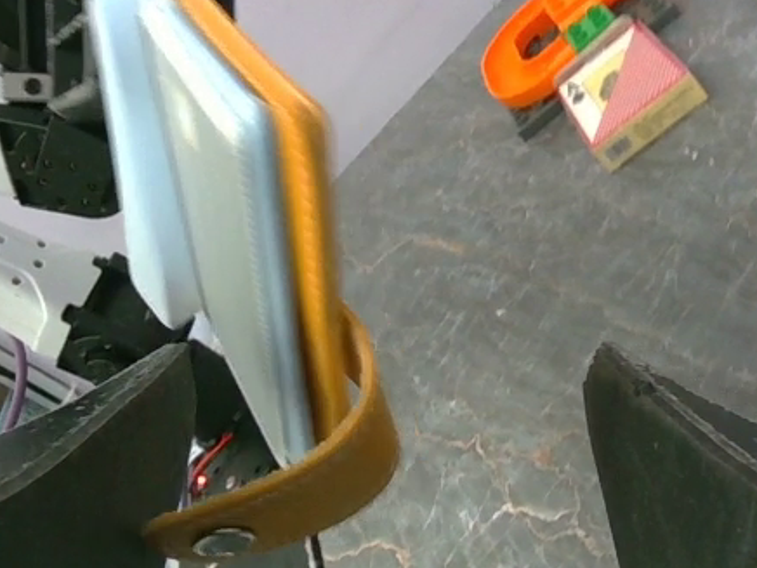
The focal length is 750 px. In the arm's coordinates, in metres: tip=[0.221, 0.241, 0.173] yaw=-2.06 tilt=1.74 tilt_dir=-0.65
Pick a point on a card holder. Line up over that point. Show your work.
Card holder: at (301, 499)
Where the gripper would land: (389, 356)
Gap right in the picture ≈ -0.006 m
Gap up in the picture ≈ -0.037 m
Picture right, in the arm's axes = (cos(yaw), sin(yaw)) = (cos(-2.06), sin(-2.06)) = (-0.470, -0.883)
Picture up, in the arm's axes = (-sin(yaw), cos(yaw)) = (0.883, -0.470)
Move = gap right × picture right + gap up × picture up = -0.006 × (-0.470, -0.883) + (-0.037) × (0.883, -0.470) = (-0.030, 0.023) m
Target = tip + move = (0.221, 0.241) + (-0.030, 0.023) = (0.191, 0.264) m
Length of the move = √((-0.030)² + 0.023²) = 0.038 m
Lined up before the move (within 0.02 m)? 0.038 ≥ 0.02, so no
